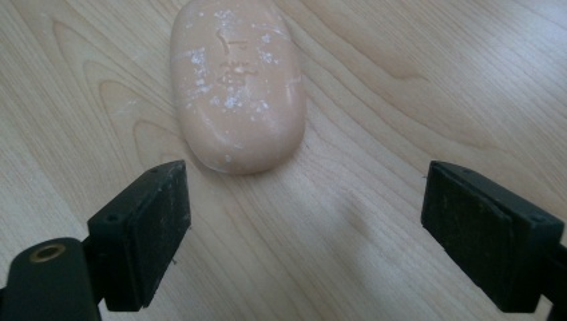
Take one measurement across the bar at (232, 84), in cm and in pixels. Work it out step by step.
Physical size ≈ 5.5 cm
Endpoints: (173, 93), (299, 76)
Size in the image = √((299 - 173)² + (93 - 76)²) = 127 px
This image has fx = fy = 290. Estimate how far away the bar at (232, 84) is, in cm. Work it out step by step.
Distance from the camera = focal length · physical size / size in the image = 290 · 5.5 / 127 = 12.6 cm
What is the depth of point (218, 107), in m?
0.12
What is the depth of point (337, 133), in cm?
14.4
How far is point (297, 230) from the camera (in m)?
0.13
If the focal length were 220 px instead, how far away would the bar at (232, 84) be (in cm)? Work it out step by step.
Distance from the camera = focal length · physical size / size in the image = 220 · 5.5 / 127 = 9.5 cm
